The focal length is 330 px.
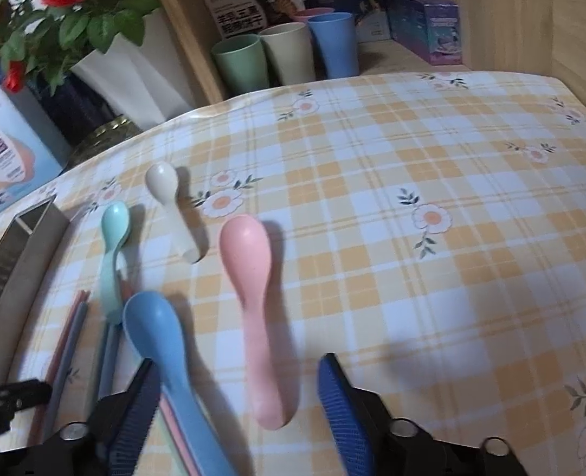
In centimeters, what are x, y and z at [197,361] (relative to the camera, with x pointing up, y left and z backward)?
(-7.8, 5.9, -19.4)

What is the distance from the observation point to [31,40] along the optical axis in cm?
25.5

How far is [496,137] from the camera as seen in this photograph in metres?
0.291

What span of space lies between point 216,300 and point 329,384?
0.140m

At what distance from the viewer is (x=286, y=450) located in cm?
14.9

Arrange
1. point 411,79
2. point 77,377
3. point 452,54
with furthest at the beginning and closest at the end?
point 452,54, point 411,79, point 77,377

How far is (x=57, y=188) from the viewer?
44.2 centimetres

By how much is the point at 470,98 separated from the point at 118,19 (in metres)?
0.411

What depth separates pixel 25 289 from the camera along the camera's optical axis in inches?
10.28

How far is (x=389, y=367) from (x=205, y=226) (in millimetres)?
188

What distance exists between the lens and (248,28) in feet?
1.716

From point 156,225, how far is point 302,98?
0.240 m

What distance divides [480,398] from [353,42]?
1.594 ft

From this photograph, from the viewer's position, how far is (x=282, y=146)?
0.341 m

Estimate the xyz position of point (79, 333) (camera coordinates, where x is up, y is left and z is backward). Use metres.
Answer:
(-0.076, 0.176, -0.229)

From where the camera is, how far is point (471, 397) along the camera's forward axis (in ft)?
0.481

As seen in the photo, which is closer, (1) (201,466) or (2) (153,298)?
(1) (201,466)

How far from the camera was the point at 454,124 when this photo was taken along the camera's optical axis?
0.315 metres

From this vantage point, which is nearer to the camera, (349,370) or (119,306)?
(349,370)

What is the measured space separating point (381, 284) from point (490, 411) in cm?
10.4

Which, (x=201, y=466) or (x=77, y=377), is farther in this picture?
(x=77, y=377)

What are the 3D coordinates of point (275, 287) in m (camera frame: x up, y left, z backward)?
(-0.033, 0.011, -0.223)

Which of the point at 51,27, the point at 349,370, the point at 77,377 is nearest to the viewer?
the point at 349,370
